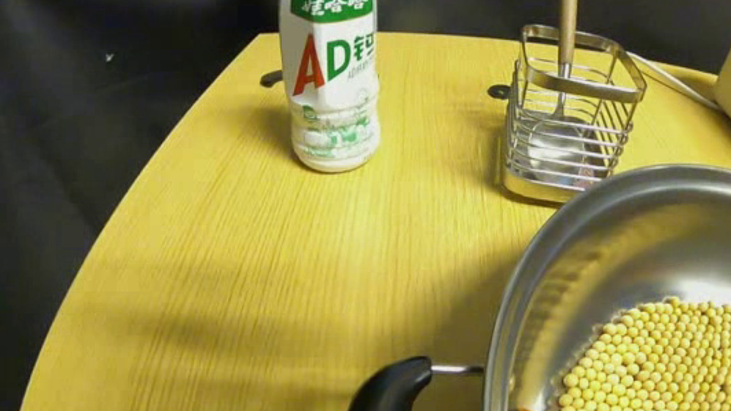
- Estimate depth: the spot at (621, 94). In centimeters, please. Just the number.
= 20.5
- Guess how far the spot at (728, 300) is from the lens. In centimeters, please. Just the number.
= 19.2
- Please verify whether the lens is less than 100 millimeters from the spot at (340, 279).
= No
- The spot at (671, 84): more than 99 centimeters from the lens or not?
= No
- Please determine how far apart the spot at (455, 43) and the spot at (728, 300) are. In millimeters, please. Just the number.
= 440
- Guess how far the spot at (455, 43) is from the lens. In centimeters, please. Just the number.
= 50.5
